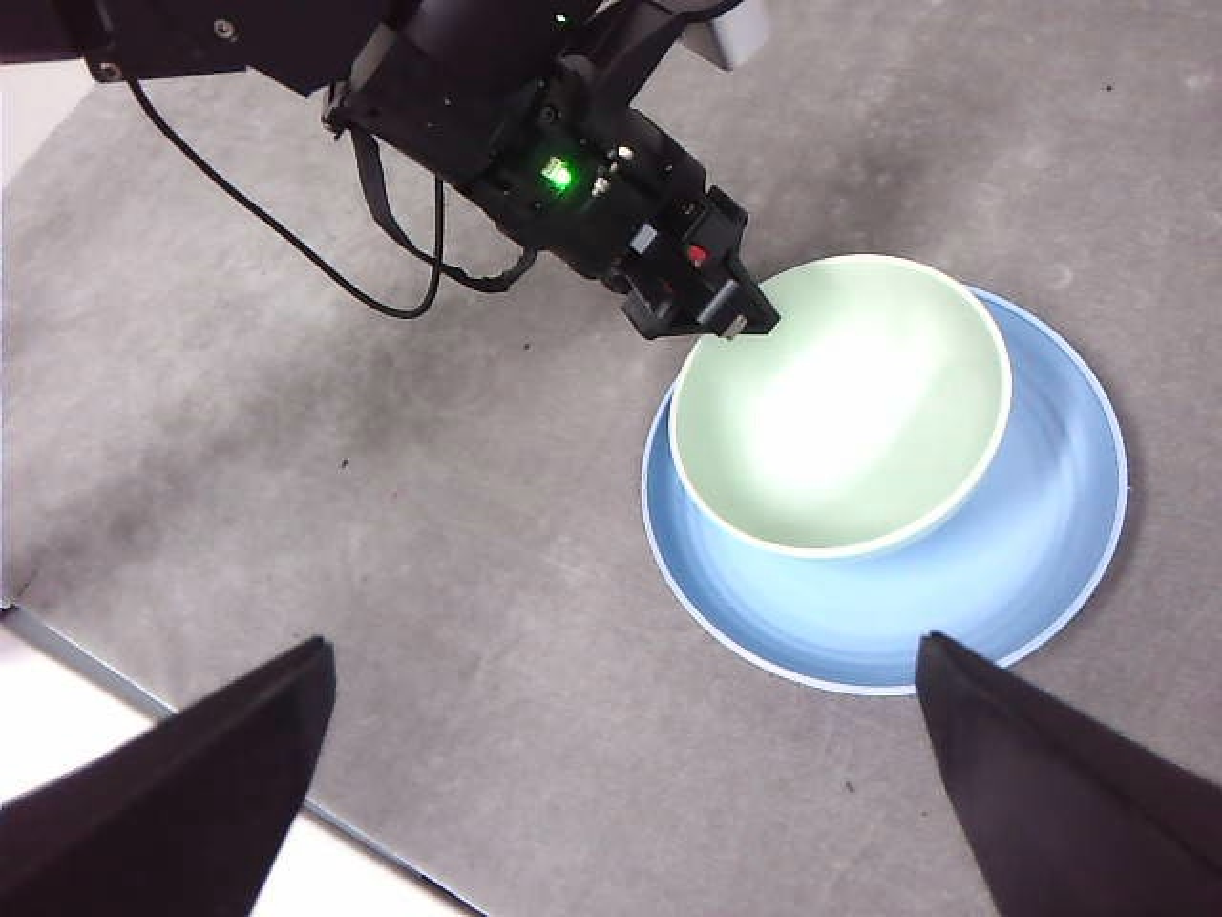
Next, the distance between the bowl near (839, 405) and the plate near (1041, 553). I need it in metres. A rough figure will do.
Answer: 0.11 m
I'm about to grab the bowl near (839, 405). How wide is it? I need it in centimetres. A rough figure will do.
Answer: 14 cm
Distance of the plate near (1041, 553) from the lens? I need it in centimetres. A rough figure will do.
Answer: 35 cm
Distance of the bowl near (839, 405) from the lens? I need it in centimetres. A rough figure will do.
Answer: 40 cm
